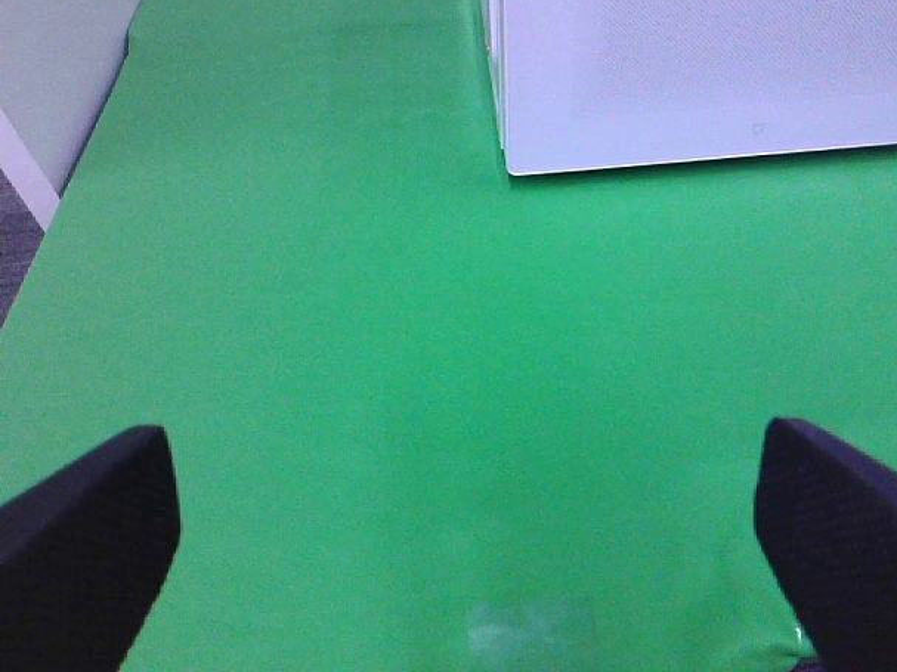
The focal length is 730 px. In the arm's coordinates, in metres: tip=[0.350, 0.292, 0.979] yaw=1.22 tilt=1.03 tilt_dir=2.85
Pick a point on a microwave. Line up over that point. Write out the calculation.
Microwave: pixel (708, 68)
Going straight down, the gripper lands: below the image
Error right in the image ≈ 0.147 m
Error up in the image ≈ 0.368 m
Image right, in the arm's axes = (cos(yaw), sin(yaw)) = (cos(1.22), sin(1.22)) = (0.344, 0.939)
Image up, in the arm's axes = (-sin(yaw), cos(yaw)) = (-0.939, 0.344)
Move = error right · image right + error up · image up = 0.147 · (0.344, 0.939) + 0.368 · (-0.939, 0.344) = (-0.295, 0.265) m
Target = tip + move = (0.350, 0.292) + (-0.295, 0.265) = (0.055, 0.557) m
Length of the move = √((-0.295)² + 0.265²) = 0.397 m
Lined up already (within 0.02 m)? 0.397 ≥ 0.02, so no
